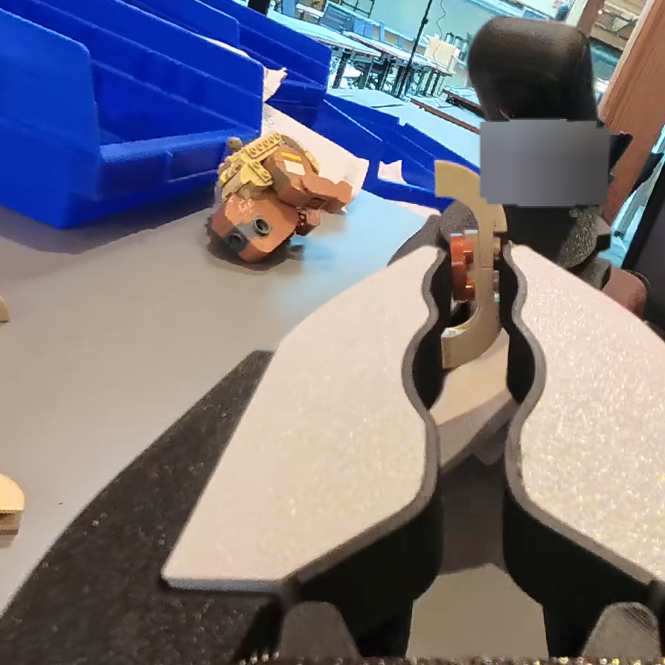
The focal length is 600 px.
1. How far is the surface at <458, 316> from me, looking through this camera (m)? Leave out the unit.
0.19
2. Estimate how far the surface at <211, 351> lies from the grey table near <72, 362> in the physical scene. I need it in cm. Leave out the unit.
6
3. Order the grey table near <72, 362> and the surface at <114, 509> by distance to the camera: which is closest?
surface at <114, 509>
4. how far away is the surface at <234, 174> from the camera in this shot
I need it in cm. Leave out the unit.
42
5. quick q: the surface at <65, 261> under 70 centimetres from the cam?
yes
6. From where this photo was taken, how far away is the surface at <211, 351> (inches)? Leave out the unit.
12
